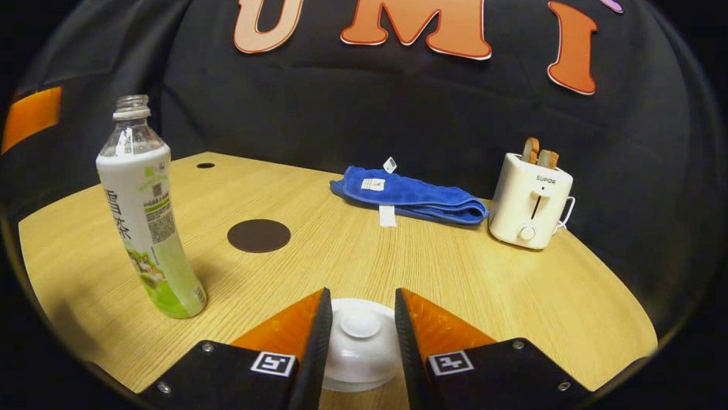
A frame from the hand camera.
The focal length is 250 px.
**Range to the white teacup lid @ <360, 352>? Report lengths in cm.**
The depth of the white teacup lid @ <360, 352> is 11.7 cm.

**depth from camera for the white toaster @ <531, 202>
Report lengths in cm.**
In this image, the depth of the white toaster @ <531, 202> is roughly 33.5 cm.

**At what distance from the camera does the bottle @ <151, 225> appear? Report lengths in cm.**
Along the camera's viewing axis, the bottle @ <151, 225> is 11.6 cm out.

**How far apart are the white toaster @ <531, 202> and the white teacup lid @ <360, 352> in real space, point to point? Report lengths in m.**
The actual distance between the white toaster @ <531, 202> and the white teacup lid @ <360, 352> is close to 0.364 m.

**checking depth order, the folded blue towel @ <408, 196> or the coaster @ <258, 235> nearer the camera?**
Between the coaster @ <258, 235> and the folded blue towel @ <408, 196>, the nearer to the camera turns out to be the coaster.

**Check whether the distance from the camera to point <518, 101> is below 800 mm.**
yes

